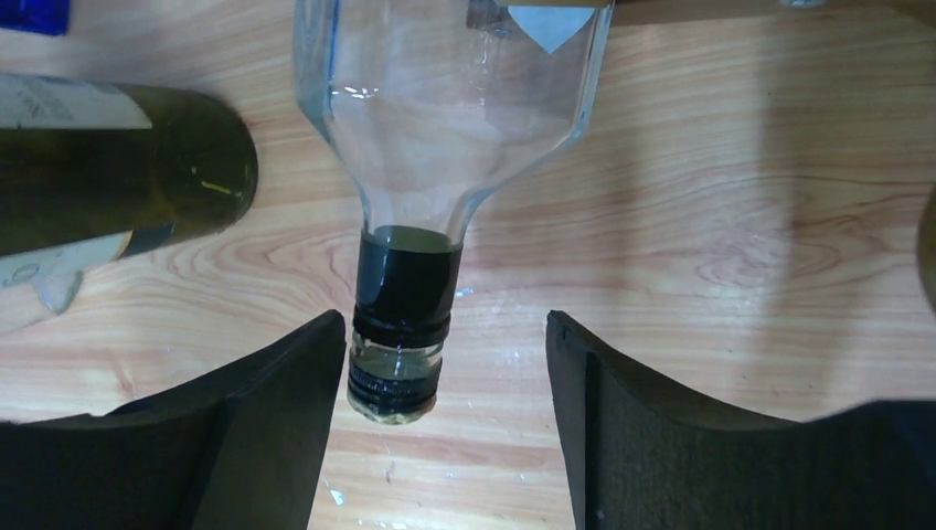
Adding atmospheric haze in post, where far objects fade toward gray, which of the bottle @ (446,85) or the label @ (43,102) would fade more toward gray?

the label

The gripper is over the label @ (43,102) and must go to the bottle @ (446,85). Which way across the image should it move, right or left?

right

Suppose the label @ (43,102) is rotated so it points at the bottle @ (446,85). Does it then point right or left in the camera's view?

right

